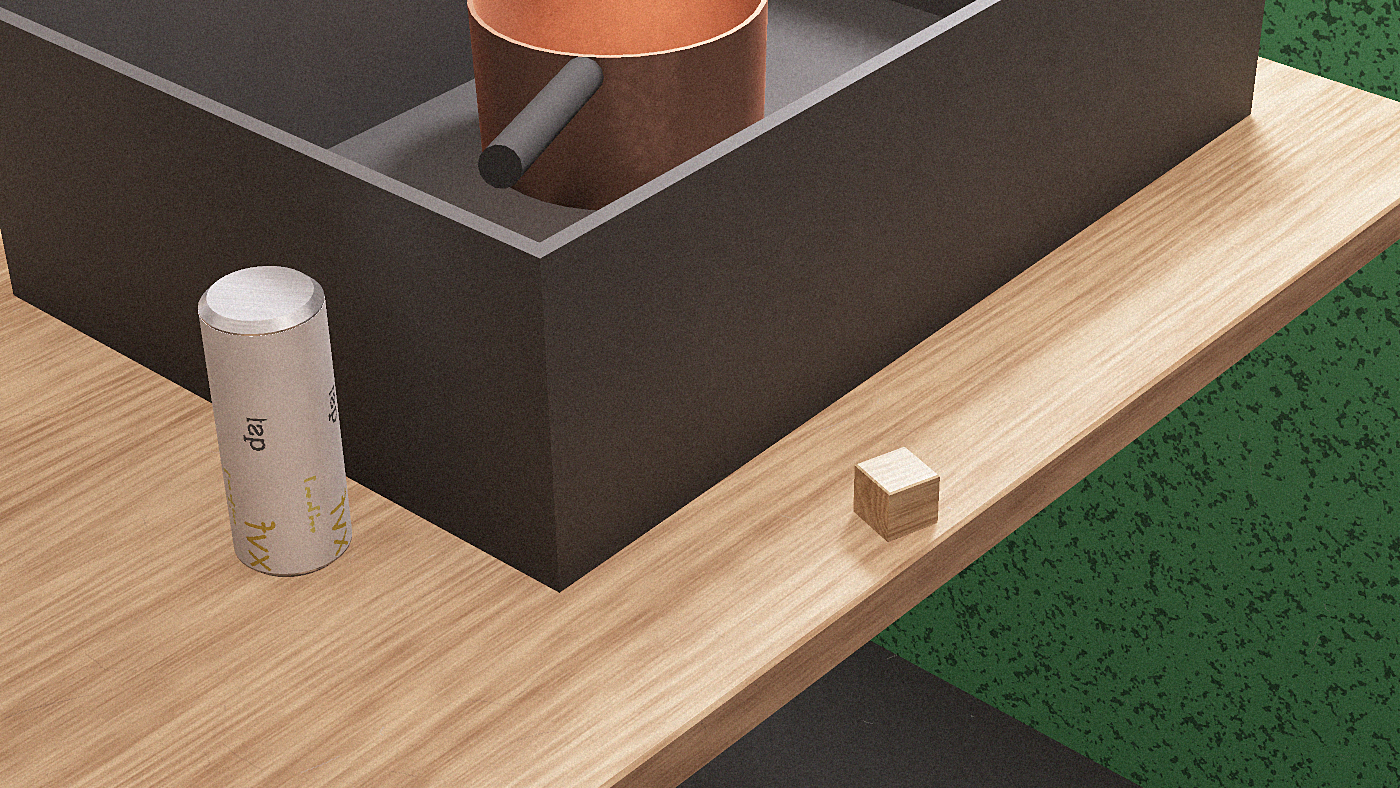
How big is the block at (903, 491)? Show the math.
Physical size ≈ 4.4 cm
Edge pixels: (853, 510), (939, 478)
Apparent size = √((939 - 853)² + (510 - 478)²) = 92 px
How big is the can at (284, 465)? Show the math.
Physical size ≈ 14.0 cm
Edge pixels: (256, 267), (300, 575)
Apparent size = √((300 - 256)² + (575 - 267)²) = 311 px
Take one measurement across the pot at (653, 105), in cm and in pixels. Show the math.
Physical size ≈ 16.2 cm
Edge pixels: (477, 105), (764, 105)
Apparent size = 764 - 477 = 287 px
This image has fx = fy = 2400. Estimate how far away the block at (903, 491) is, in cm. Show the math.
Depth = focal length × physical size / apparent size = 2400 × 4.4 / 92 = 114.8 cm
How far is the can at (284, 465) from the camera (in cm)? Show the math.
Depth = focal length × physical size / apparent size = 2400 × 14.0 / 311 = 108.0 cm
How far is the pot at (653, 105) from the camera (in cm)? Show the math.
Depth = focal length × physical size / apparent size = 2400 × 16.2 / 287 = 135.5 cm
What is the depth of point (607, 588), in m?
1.056
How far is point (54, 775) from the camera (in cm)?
96.0
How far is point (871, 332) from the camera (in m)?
1.181
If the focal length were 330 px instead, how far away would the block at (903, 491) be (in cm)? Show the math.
Depth = focal length × physical size / apparent size = 330 × 4.4 / 92 = 15.8 cm
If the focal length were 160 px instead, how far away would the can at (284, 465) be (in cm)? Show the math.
Depth = focal length × physical size / apparent size = 160 × 14.0 / 311 = 7.2 cm
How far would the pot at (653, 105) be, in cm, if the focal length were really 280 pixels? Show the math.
Depth = focal length × physical size / apparent size = 280 × 16.2 / 287 = 15.8 cm
